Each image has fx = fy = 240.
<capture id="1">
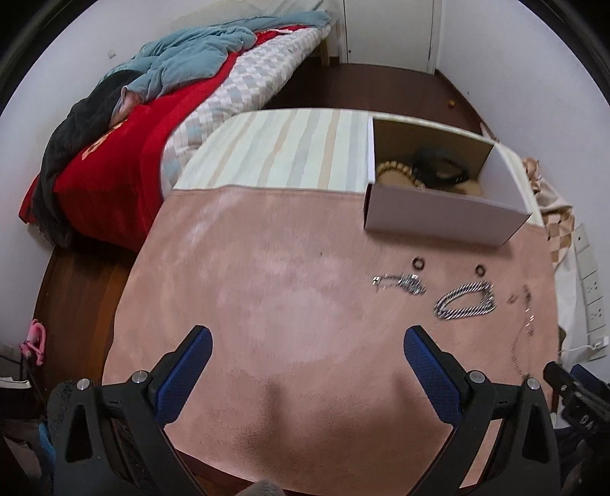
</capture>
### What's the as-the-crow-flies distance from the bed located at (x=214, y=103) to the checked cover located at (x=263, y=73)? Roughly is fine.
24 cm.

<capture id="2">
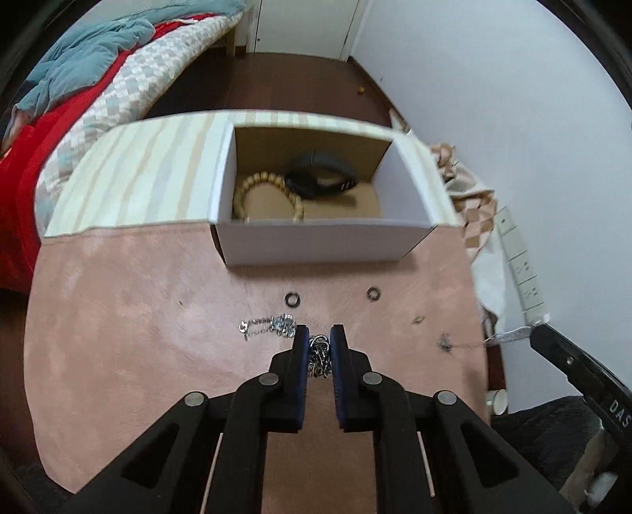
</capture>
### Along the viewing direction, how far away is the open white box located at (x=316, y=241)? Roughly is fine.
19 cm.

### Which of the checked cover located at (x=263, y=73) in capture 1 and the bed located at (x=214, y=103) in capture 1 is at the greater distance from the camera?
The checked cover.

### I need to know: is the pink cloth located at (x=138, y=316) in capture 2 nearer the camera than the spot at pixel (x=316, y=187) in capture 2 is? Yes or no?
Yes.

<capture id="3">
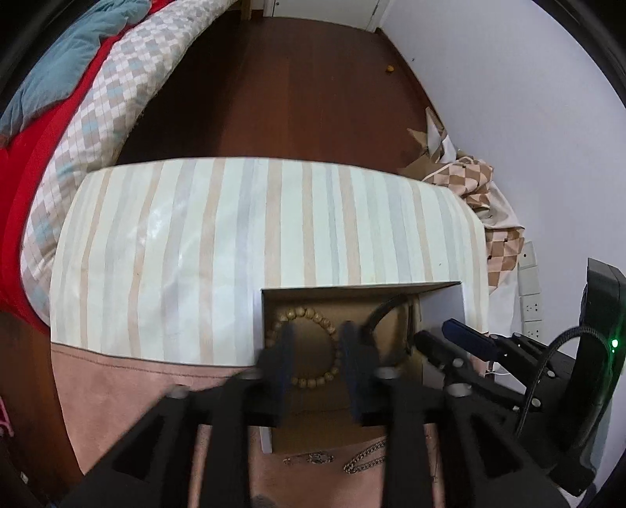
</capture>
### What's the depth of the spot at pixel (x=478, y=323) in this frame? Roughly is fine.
27 cm.

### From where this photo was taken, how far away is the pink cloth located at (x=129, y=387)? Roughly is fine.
17 cm.

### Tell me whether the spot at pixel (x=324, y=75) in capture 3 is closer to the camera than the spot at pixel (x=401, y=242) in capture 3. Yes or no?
No.

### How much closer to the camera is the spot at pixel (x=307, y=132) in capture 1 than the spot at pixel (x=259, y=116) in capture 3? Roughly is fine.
46 cm.

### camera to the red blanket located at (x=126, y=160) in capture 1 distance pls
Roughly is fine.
33 cm.

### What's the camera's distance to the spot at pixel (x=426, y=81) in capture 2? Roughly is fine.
88 cm.

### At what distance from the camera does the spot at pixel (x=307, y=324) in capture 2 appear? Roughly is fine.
21 cm.

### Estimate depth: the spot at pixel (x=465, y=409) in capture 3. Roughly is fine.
6 cm.

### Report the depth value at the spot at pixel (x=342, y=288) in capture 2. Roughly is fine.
23 cm.

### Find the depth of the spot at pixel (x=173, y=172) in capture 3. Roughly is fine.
23 cm.

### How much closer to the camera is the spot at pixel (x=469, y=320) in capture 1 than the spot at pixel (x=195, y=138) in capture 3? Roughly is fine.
53 cm.

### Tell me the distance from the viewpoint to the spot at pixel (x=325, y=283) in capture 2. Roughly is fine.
23 cm.

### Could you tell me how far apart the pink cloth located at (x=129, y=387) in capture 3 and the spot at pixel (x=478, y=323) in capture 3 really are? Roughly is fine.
43 cm.

